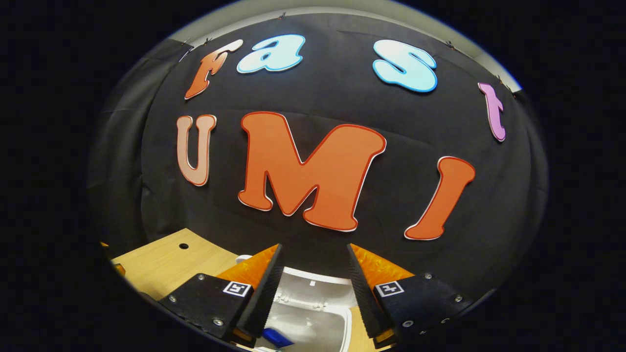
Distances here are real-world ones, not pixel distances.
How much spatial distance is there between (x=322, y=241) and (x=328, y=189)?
19.1cm

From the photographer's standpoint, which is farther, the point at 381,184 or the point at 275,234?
the point at 275,234

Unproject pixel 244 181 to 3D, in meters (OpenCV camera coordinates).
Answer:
(-0.202, 0.001, 0.426)

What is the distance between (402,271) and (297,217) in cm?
36.3

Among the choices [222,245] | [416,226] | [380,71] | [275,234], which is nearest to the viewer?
[380,71]

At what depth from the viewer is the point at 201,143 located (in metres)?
0.423

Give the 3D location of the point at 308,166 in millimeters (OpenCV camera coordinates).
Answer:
(-12, -38, 367)

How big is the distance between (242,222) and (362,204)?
397mm

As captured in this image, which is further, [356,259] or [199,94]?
[199,94]

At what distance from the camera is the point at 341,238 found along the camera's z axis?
0.417 metres

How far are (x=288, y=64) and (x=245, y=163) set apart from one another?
13.17 inches

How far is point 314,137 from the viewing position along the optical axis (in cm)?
34.3

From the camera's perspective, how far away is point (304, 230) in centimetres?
43.3

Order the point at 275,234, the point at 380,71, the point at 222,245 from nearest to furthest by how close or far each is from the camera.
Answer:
the point at 380,71, the point at 275,234, the point at 222,245

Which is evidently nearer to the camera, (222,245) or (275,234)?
(275,234)

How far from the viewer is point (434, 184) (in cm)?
31.1

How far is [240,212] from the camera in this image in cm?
47.5

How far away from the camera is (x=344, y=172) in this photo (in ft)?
1.161

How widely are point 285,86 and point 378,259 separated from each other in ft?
1.378

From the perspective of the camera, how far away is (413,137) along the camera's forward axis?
0.961 feet

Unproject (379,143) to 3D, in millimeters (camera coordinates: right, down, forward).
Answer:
(145, -94, 316)

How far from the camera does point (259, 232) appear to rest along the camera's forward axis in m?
0.483

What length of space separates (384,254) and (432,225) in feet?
0.600
